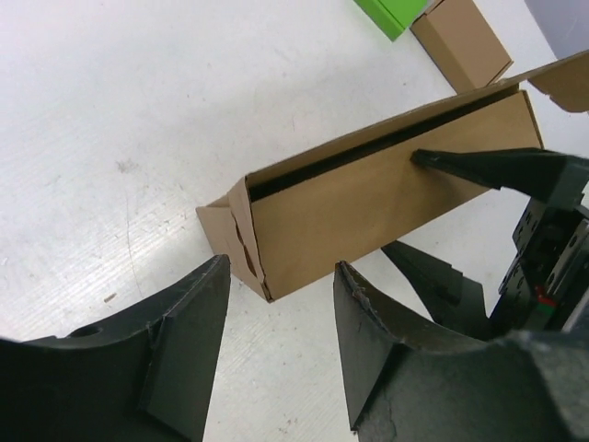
- In order to align with the green block, should the arm translate left or right?
- Right.
- How far ahead along the tool axis is the green block from the TCP?
- 40.1 cm.
